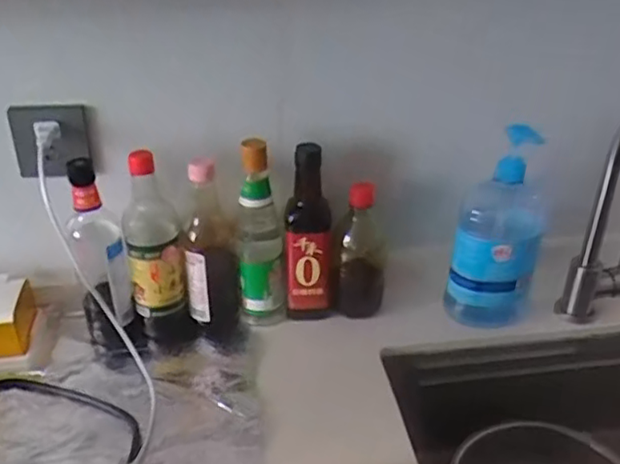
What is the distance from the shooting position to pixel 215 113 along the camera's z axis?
92.8 cm

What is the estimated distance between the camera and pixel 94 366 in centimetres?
80.8

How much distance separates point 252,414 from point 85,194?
32.2 cm

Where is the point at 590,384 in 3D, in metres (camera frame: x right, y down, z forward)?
(0.413, 0.224, 0.925)

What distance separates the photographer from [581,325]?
34.89 inches

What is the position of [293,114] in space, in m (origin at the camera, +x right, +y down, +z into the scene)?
(-0.022, -0.157, 0.842)

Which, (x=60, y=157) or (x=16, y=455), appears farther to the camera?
(x=60, y=157)

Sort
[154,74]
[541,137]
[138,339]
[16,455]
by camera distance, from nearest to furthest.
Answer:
[16,455]
[541,137]
[138,339]
[154,74]

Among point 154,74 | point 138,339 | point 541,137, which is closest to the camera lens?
point 541,137

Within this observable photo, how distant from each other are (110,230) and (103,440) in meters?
0.258

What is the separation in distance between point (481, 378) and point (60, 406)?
560 millimetres

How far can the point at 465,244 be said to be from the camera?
822mm

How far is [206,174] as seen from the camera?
755mm

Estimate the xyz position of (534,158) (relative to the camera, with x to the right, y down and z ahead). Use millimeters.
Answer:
(289, -95, 810)

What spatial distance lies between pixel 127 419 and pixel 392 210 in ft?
1.618

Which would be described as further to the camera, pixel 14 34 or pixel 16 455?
pixel 14 34

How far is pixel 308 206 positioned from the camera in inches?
32.92

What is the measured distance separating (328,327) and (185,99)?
0.402 m

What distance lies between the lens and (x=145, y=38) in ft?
2.963

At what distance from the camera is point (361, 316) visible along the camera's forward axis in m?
0.894

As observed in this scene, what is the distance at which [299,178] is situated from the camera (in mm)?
809

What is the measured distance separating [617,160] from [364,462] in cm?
48.5

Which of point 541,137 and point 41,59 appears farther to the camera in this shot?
point 41,59
